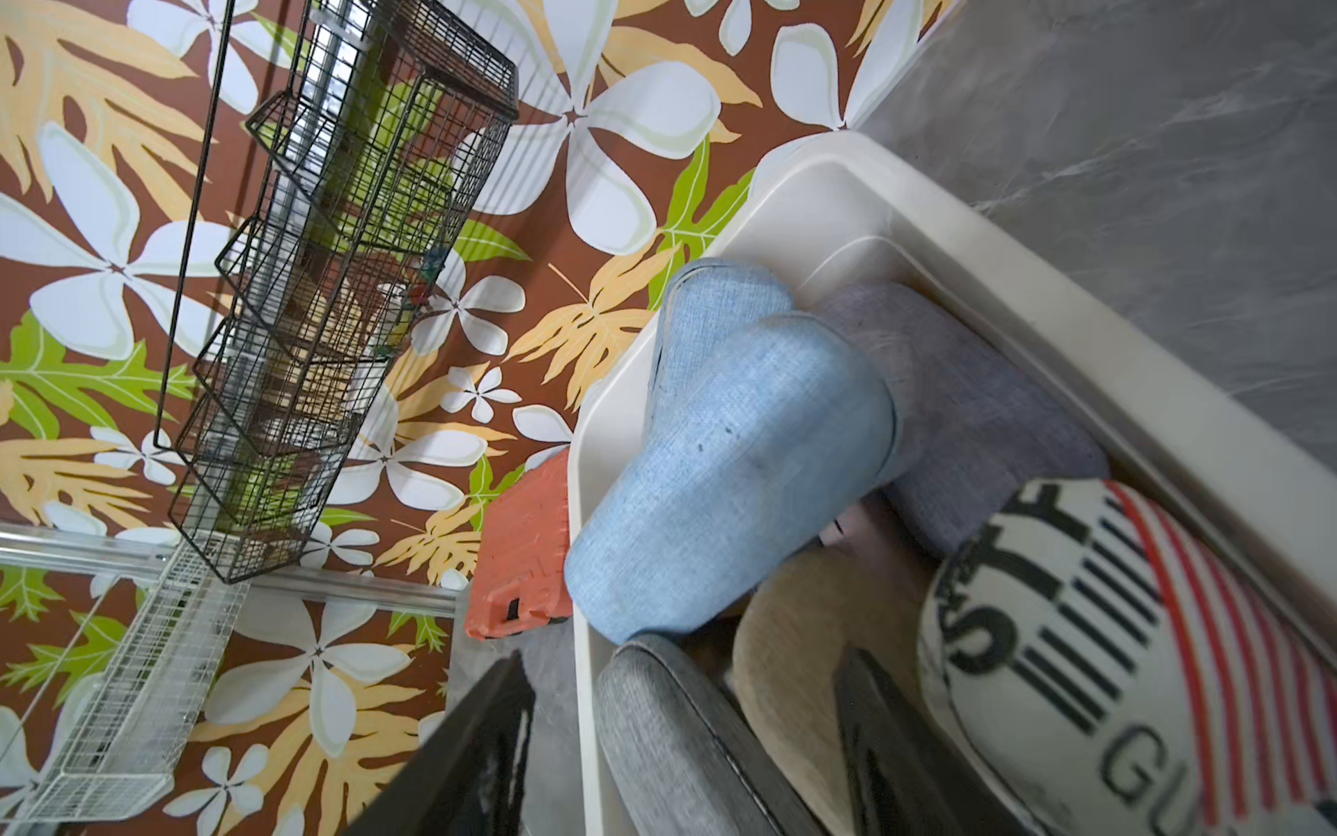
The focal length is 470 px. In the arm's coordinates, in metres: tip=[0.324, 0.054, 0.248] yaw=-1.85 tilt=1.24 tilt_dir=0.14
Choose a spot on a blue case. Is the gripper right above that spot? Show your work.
Blue case: at (723, 471)
Where the gripper would land: (809, 699)
Gap right in the image ~ -0.006 m
Gap up in the image ~ 0.057 m
Image right, in the arm's axes = (cos(yaw), sin(yaw)) = (cos(-1.85), sin(-1.85)) = (-0.276, -0.961)
Image up, in the arm's axes = (-sin(yaw), cos(yaw)) = (0.961, -0.276)
Move = gap right * image right + gap up * image up = -0.006 * (-0.276, -0.961) + 0.057 * (0.961, -0.276) = (0.056, -0.010) m
Target = tip + move = (0.324, 0.054) + (0.056, -0.010) = (0.380, 0.044) m
Distance to move = sqrt(0.056**2 + (-0.010)**2) = 0.057 m
Lined up (within 0.02 m)? 0.057 >= 0.02, so no
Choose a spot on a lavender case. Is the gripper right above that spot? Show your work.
Lavender case: at (976, 406)
Where the gripper would land: (809, 699)
Gap right in the image ~ 0.047 m
Gap up in the image ~ 0.087 m
Image right, in the arm's axes = (cos(yaw), sin(yaw)) = (cos(-1.85), sin(-1.85)) = (-0.276, -0.961)
Image up, in the arm's axes = (-sin(yaw), cos(yaw)) = (0.961, -0.276)
Move = gap right * image right + gap up * image up = 0.047 * (-0.276, -0.961) + 0.087 * (0.961, -0.276) = (0.071, -0.069) m
Target = tip + move = (0.324, 0.054) + (0.071, -0.069) = (0.395, -0.015) m
Distance to move = sqrt(0.071**2 + (-0.069)**2) = 0.099 m
Lined up (within 0.02 m)? 0.099 >= 0.02, so no
